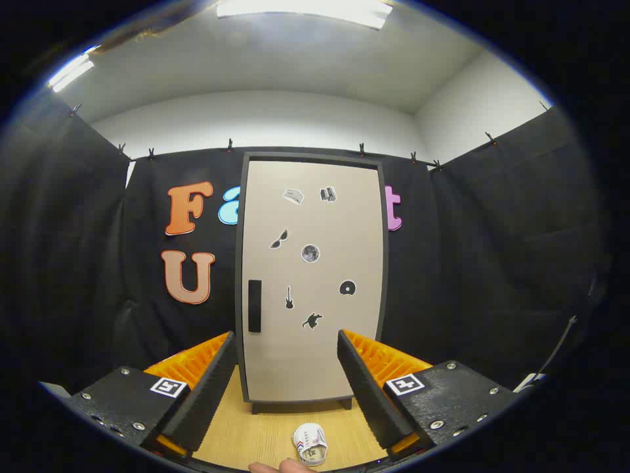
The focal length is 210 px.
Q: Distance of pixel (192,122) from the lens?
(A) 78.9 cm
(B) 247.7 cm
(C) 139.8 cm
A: C
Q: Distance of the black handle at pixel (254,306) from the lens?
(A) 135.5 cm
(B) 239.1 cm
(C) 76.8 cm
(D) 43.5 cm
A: D
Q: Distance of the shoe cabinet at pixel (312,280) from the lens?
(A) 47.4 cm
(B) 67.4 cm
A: A
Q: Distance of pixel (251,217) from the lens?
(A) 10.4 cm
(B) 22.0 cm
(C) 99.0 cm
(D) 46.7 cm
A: D
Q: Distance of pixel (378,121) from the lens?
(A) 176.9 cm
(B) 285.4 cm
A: A
